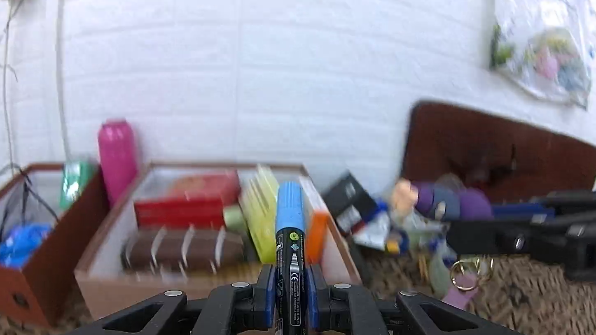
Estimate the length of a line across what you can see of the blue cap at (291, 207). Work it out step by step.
True size ~ 1.4 cm
Edges: (277, 207), (302, 207)
Apparent size = 302 - 277 = 25 px
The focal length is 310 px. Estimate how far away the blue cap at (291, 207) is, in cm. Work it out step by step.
Distance = focal length * true size / apparent size = 310 * 1.4 / 25 = 17.4 cm
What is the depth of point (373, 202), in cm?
49.9
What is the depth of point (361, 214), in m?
0.504
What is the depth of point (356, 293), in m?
0.098
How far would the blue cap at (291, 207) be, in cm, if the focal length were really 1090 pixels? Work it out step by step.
Distance = focal length * true size / apparent size = 1090 * 1.4 / 25 = 61.0 cm
